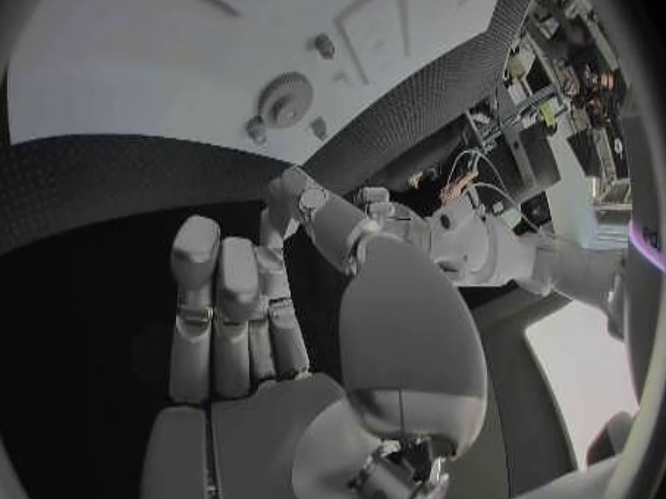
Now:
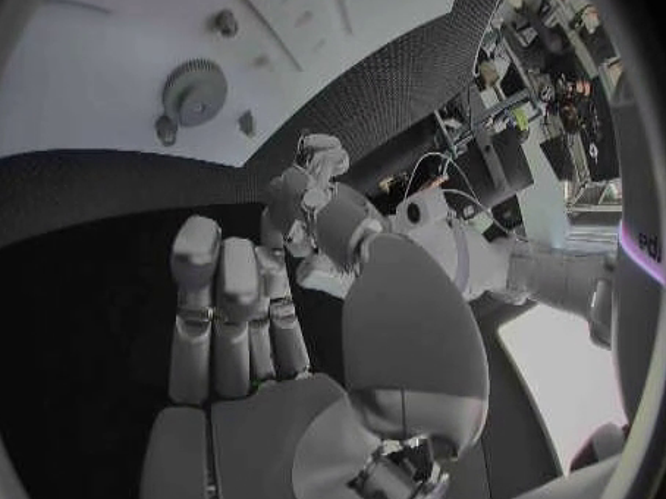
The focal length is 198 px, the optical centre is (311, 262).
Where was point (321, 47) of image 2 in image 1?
[385, 66]
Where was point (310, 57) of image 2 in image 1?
[375, 74]
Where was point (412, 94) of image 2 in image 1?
[449, 98]
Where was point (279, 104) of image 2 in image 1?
[344, 111]
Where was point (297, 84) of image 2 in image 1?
[361, 95]
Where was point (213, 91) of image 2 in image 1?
[304, 100]
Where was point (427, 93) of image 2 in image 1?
[461, 96]
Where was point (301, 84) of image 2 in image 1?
[364, 95]
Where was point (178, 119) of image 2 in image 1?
[271, 122]
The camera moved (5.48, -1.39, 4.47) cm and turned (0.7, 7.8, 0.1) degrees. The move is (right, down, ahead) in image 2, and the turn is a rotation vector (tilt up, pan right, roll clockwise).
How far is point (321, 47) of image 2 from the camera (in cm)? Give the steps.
Same point in image 1: (385, 66)
Lens distortion: too large to triangulate
Estimated depth ≈ 16.2 cm
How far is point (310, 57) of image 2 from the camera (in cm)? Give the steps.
Same point in image 1: (375, 74)
Lens distortion: too large to triangulate
Estimated depth ≈ 17.0 cm
